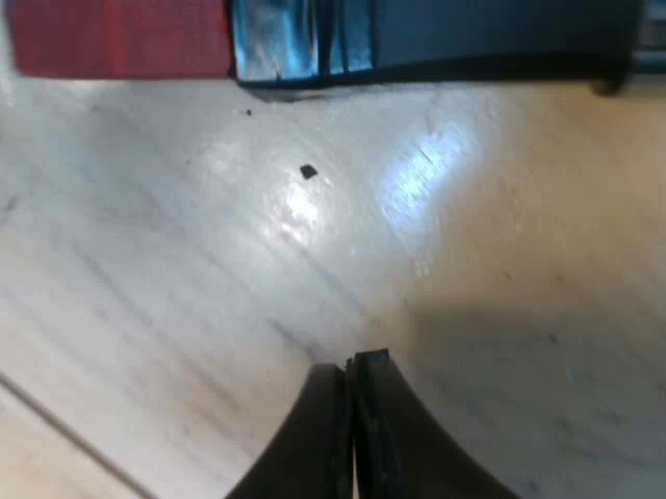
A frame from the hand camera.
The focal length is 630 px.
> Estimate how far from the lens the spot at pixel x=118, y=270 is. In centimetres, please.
Roughly 16.3 centimetres.
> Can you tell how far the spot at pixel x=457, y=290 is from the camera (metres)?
I'd estimate 0.144 metres.
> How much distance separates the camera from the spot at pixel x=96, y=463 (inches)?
I'd estimate 7.0 inches.
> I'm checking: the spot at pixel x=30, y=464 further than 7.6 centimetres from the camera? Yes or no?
Yes
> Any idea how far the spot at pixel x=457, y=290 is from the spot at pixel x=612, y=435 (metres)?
I get 0.047 metres.
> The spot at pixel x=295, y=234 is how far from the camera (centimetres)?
15.0 centimetres or so.
